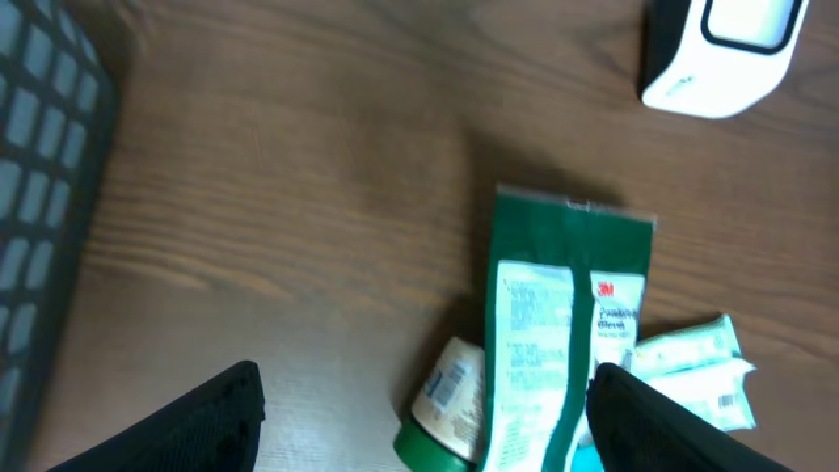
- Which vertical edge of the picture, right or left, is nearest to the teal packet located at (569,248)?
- Right
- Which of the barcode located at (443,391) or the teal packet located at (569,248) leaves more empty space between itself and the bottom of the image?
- The teal packet
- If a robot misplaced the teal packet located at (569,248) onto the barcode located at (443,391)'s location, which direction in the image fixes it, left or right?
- Right
